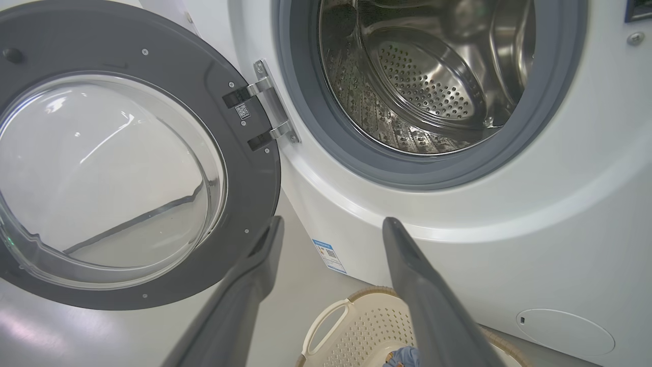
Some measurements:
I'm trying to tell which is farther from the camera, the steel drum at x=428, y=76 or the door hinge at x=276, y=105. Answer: the steel drum
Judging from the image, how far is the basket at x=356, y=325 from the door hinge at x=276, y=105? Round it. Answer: 0.38 meters
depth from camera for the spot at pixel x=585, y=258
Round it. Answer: 0.24 meters
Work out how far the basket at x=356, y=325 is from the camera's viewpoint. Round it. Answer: 0.42 meters
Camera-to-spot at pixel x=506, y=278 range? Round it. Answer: 0.32 meters
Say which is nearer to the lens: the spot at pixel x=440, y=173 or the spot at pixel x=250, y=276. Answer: the spot at pixel x=250, y=276
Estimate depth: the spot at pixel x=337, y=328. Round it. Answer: 0.40 meters
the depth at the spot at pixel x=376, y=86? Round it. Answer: 0.60 meters
